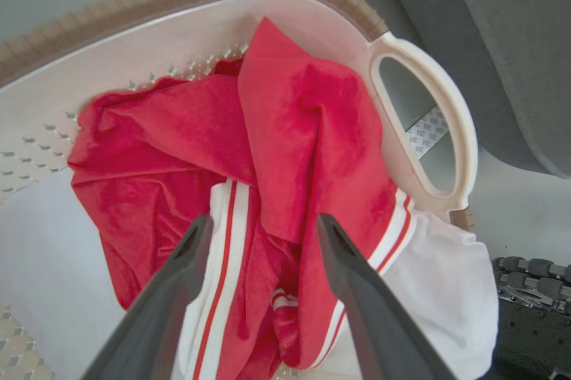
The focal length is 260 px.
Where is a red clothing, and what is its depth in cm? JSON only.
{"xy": [269, 125], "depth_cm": 12.2}
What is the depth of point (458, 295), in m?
0.135
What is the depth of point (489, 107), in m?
0.261
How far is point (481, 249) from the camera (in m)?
0.137
